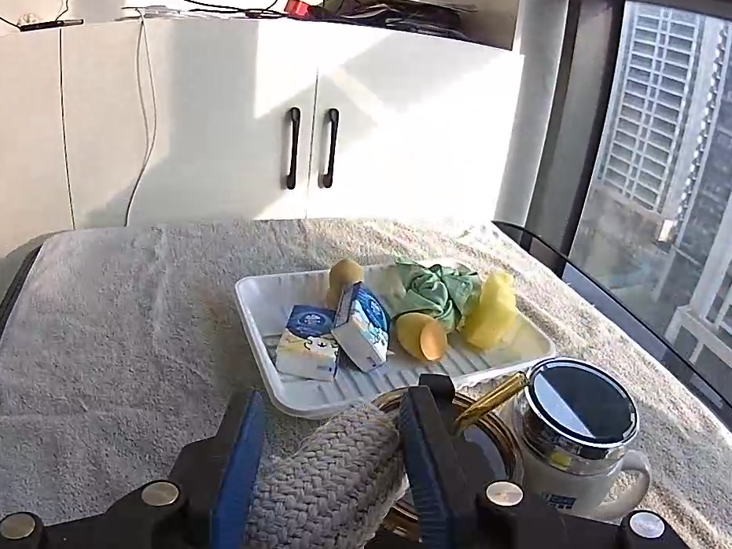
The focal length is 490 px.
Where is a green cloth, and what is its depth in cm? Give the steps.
Position in the image: (439, 291)
Edges: (404, 295), (475, 299)
Size in pixels = √((475 − 404)² + (299 − 295)²) = 71 px
True size ≈ 7.2 cm
Depth = focal length × true size ÷ size in pixels = 490 × 7.2 ÷ 71 = 49.7 cm
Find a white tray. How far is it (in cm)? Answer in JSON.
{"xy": [264, 298], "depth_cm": 49.4}
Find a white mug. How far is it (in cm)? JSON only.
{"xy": [575, 494], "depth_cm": 21.6}
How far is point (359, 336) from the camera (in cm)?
40.6
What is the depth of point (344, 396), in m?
0.396
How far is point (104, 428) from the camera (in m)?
0.332
